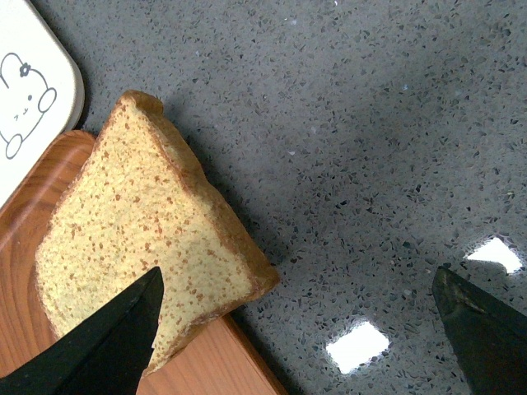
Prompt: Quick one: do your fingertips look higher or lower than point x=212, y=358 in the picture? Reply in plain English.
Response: The fingertips are higher in the picture.

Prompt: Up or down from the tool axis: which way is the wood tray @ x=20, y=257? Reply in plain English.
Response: Move down.

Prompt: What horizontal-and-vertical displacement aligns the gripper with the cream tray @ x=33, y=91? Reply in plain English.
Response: 17.8 cm left and 2.0 cm up.

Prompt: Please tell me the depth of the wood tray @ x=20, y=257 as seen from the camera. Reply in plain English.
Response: It's 23.3 cm away.

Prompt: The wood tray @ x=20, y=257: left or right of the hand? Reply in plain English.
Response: Left, no doubt.

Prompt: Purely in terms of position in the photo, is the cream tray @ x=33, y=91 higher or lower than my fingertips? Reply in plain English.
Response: The cream tray @ x=33, y=91 is higher in the photo.

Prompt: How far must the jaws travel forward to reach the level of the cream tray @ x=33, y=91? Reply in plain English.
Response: Estimated 17.0 cm.

